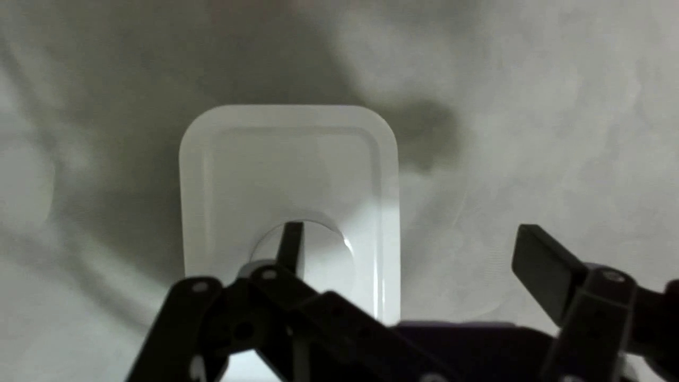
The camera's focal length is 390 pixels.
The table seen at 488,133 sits 25.1 cm from the camera.
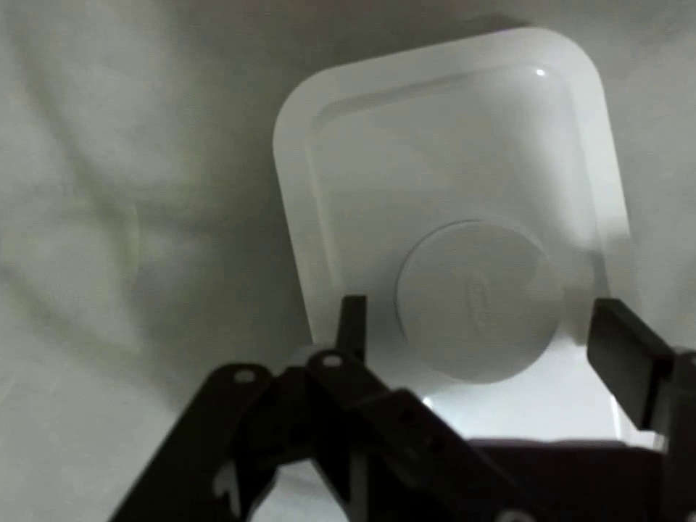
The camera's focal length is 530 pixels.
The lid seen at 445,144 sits 17.1 cm from the camera.
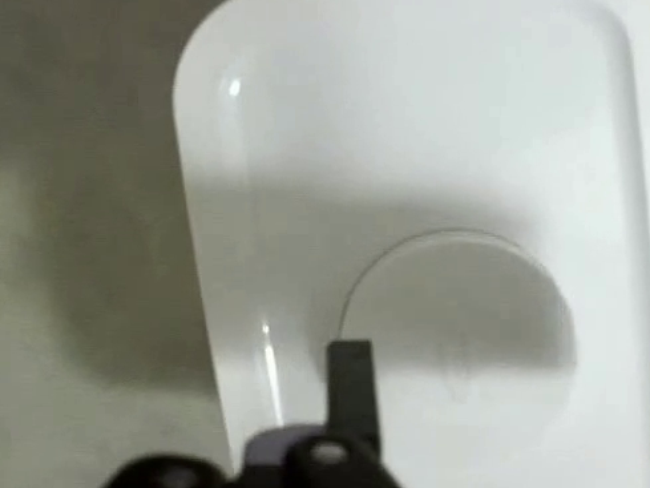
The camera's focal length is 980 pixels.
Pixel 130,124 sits 37.2 cm from the camera.
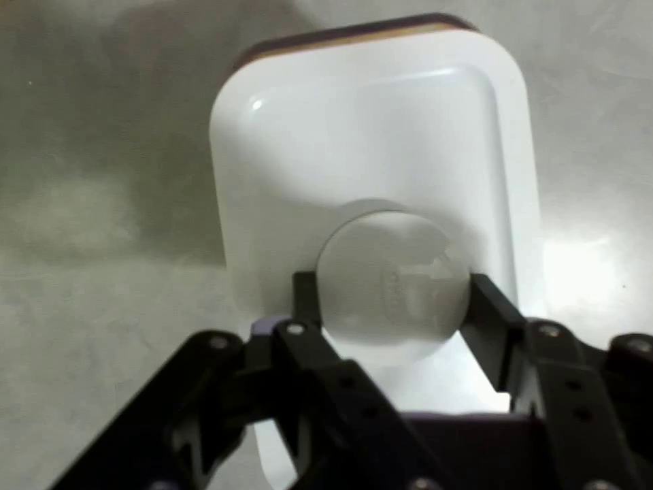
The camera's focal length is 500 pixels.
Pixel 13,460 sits 41.9 cm from the camera.
